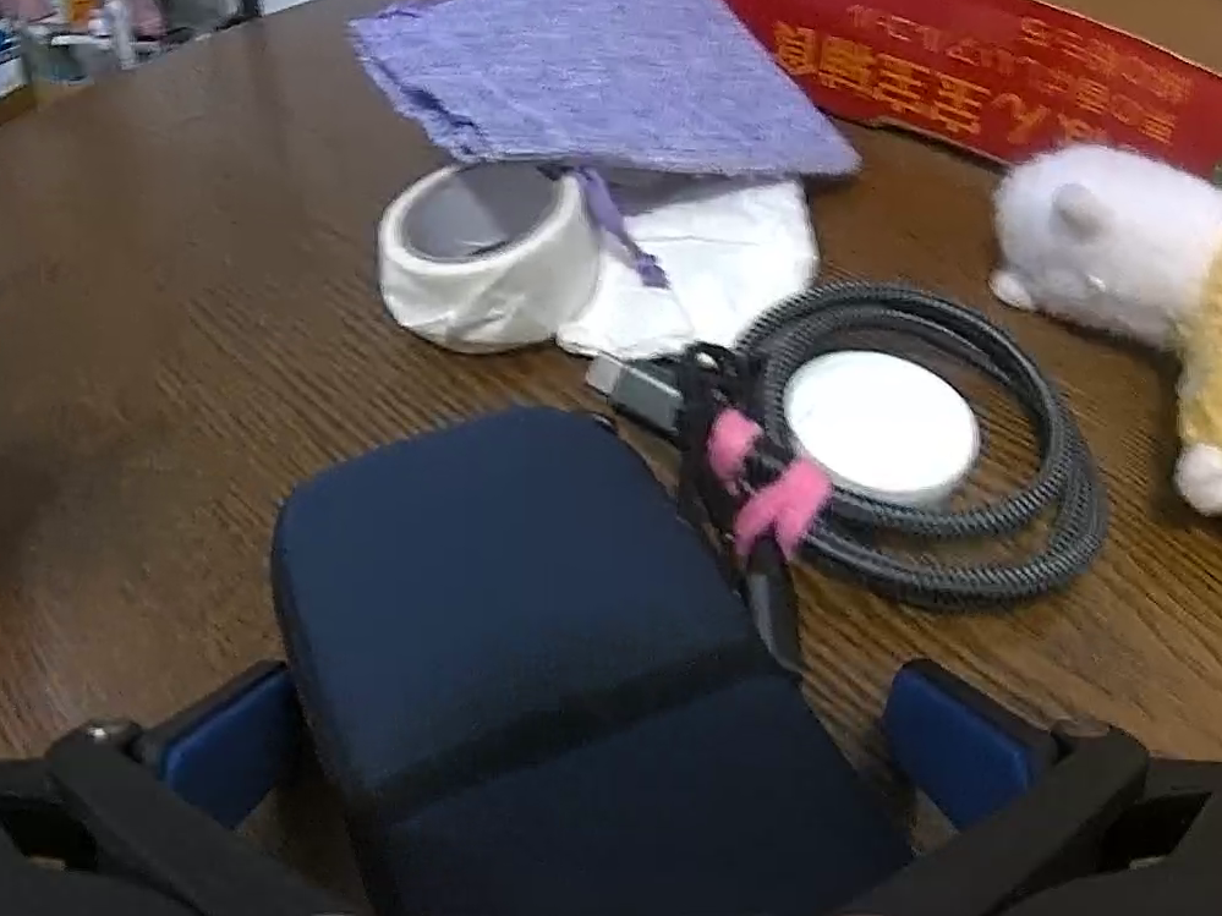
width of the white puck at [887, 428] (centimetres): 4.3
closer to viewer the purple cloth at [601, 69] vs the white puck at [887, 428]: white puck
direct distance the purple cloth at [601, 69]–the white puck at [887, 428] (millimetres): 144
